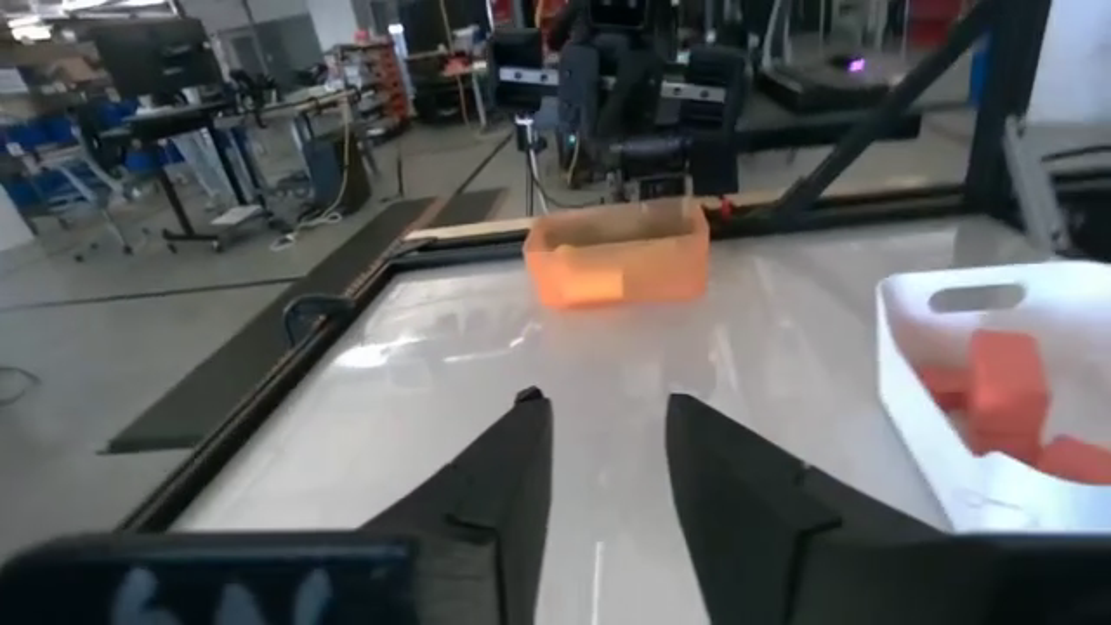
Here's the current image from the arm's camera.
> Lit by the same flash from equal distance, which of the block seen at (1009,384) or the orange bin seen at (618,252) would block less of the light?
the block
> Which one would be too big for the other's tight-fitting case, the block seen at (1009,384) or the orange bin seen at (618,252)?
the orange bin
